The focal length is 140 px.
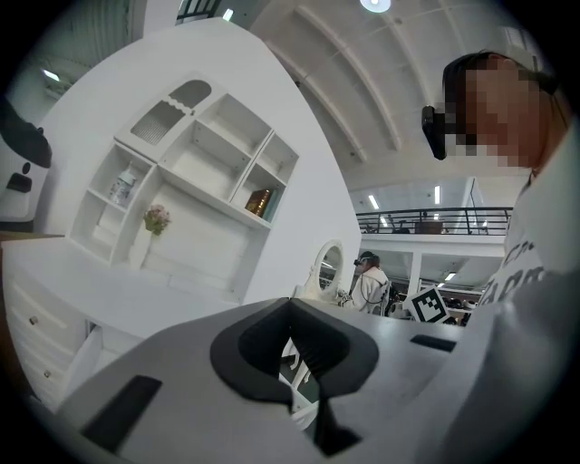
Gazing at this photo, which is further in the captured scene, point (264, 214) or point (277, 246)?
point (277, 246)

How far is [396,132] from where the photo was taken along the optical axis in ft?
13.14

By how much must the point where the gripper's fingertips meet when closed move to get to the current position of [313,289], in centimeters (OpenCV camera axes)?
(25.4, 59.2, 136.4)

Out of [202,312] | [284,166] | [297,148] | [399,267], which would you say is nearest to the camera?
[202,312]

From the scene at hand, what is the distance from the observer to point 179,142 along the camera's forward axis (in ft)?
1.80

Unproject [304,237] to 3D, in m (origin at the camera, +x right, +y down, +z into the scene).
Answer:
(0.146, 0.053, 1.416)

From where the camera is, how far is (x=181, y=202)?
728mm

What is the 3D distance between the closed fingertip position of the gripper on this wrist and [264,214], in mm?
847

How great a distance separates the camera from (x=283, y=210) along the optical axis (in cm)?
122.7

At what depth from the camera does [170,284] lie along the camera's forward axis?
556 millimetres

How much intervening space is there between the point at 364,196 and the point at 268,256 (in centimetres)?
633.2

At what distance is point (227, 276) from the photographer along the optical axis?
3.008 feet

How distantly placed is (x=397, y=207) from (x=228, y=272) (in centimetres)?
729.4

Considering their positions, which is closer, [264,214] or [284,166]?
[264,214]

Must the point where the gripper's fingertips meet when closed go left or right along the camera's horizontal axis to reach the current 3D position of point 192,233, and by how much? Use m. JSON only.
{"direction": "left", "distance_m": 0.639}

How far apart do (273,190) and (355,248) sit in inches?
77.26

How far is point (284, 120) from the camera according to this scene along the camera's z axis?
1.23 metres

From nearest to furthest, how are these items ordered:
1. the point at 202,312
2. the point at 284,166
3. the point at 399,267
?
the point at 202,312 → the point at 284,166 → the point at 399,267

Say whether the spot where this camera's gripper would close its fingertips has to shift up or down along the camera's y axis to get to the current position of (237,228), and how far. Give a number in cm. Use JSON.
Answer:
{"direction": "up", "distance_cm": 8.4}

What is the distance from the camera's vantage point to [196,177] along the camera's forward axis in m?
0.77

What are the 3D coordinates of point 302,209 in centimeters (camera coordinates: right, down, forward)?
(12.6, -23.9, 139.3)

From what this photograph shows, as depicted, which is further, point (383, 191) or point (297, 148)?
point (383, 191)

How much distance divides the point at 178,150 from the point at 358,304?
73.99 inches

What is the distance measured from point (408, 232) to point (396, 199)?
235.5 centimetres

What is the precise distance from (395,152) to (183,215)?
7599mm

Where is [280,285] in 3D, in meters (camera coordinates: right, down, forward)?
(-0.089, 0.484, 1.215)

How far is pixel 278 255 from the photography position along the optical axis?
119.9cm
